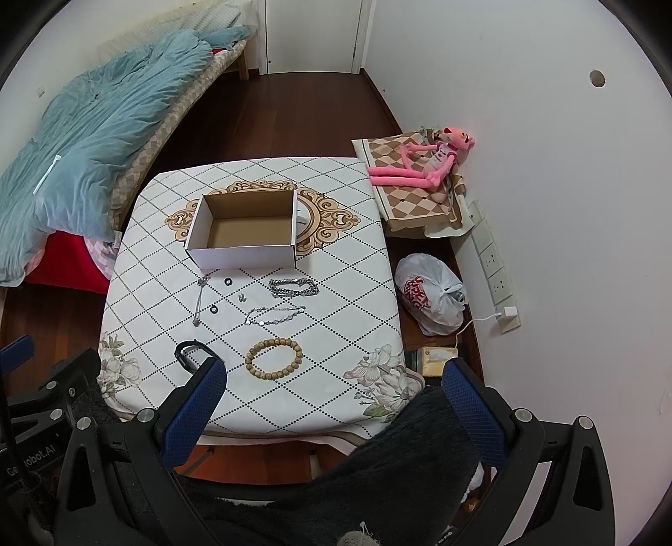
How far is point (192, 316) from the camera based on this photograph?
392mm

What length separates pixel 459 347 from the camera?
0.839m

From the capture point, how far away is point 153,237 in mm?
449

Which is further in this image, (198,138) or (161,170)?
(198,138)

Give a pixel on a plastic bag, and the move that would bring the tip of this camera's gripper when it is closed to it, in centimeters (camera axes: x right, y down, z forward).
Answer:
(431, 294), offset (29.2, -0.9, 61.4)

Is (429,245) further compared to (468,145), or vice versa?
(429,245)

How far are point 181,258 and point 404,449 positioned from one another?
491mm

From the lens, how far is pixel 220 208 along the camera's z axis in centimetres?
44.9

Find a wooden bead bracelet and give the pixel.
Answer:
(274, 359)

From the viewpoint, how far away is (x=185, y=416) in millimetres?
69

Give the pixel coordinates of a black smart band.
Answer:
(191, 355)

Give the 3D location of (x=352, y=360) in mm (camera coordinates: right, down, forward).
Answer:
(28, 115, 388)

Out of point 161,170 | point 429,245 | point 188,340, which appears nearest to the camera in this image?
point 188,340

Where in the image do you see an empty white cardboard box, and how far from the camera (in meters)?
[244, 235], 0.463 meters

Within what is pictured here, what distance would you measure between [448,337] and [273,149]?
48.89 inches

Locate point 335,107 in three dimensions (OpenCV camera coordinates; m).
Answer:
(0.013, -1.235, 1.497)

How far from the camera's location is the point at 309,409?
35.0 cm

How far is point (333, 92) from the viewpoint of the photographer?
1.617 m

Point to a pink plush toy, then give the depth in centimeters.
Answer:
(424, 166), 86.6 centimeters

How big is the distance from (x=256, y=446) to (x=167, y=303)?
0.547 metres

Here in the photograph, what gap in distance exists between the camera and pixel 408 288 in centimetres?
79.5

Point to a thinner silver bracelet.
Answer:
(275, 316)

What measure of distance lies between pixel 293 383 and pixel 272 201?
1.039ft
